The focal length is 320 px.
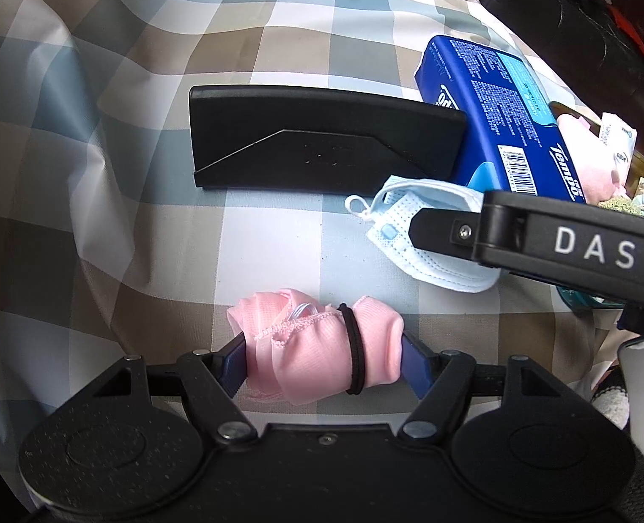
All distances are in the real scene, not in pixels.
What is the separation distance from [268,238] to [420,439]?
159mm

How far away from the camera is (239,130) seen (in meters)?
0.169

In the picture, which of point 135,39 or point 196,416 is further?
point 135,39

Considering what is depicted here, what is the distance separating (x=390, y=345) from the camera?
0.140 meters

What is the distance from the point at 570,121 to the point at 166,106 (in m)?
0.376

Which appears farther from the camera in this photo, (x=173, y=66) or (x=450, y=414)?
(x=173, y=66)

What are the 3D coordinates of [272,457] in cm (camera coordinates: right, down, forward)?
(-1.0, 3.8, 5.2)

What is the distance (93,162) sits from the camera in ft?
0.486

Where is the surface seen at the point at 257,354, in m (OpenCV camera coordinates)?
(-0.027, 0.039, 0.128)

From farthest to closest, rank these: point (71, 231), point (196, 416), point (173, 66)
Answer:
1. point (173, 66)
2. point (71, 231)
3. point (196, 416)

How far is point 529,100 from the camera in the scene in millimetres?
178

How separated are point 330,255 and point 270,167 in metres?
0.066

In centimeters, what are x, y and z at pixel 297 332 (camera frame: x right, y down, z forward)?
(-1.0, 2.9, 12.9)

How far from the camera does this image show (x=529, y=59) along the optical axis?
35.1 cm

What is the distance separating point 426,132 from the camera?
0.565ft

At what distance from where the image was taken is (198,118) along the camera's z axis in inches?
6.33

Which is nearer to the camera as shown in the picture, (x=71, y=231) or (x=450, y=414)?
(x=450, y=414)

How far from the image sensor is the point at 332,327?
0.438 feet

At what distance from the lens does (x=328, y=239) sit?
20.0 cm

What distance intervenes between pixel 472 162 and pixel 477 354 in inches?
5.07

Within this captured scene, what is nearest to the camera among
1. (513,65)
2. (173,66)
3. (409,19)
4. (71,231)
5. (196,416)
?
(196,416)

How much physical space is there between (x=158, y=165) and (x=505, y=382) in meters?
0.237

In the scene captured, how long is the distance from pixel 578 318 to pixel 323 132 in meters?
0.265
